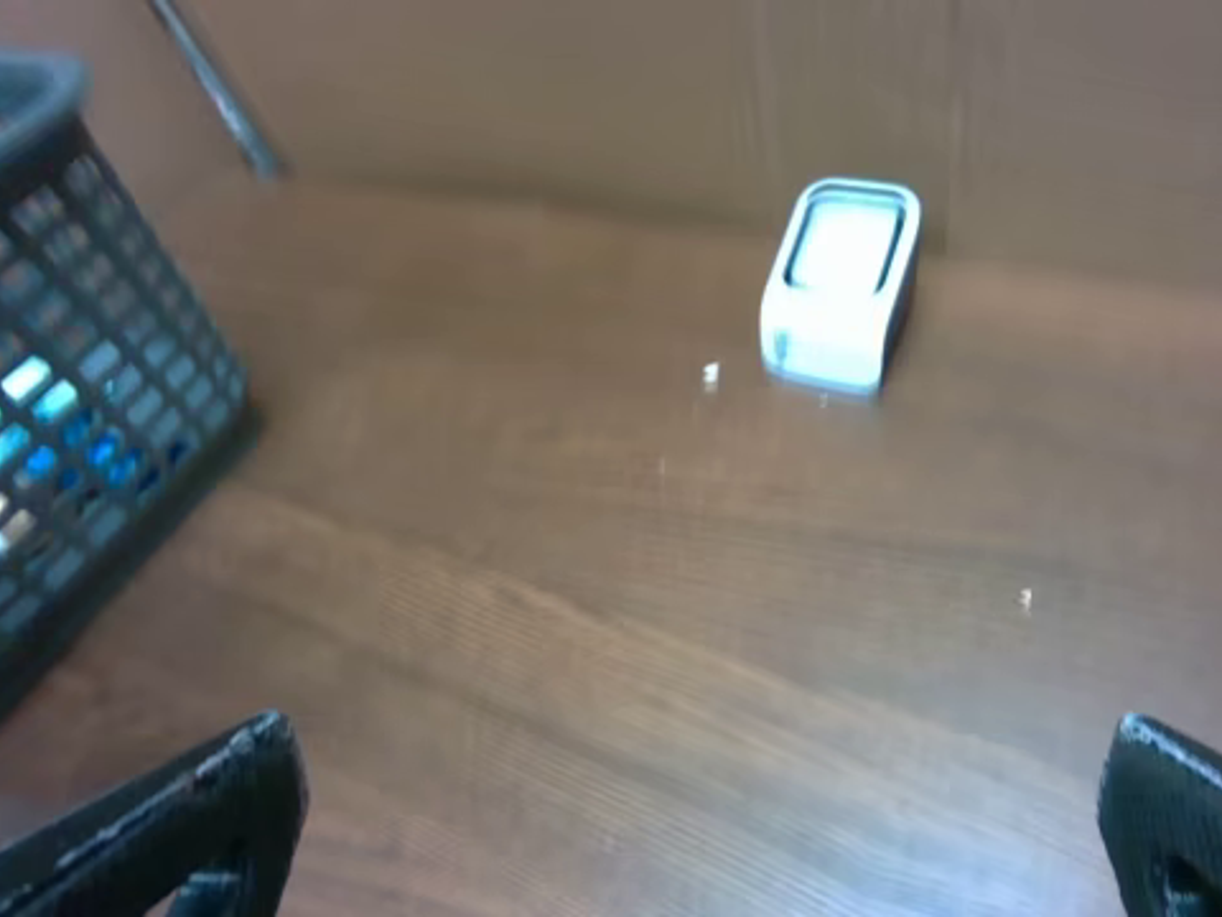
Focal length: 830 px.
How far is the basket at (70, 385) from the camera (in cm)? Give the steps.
True span: about 37.8 cm
Edges: (67, 59), (67, 640)
Span in pixels = 640 - 59 = 581 px
Depth = focal length * true span / span in pixels = 830 * 37.8 / 581 = 54.0 cm
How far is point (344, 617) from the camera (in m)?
0.55
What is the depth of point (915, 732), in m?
0.43
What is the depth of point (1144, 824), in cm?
8.6
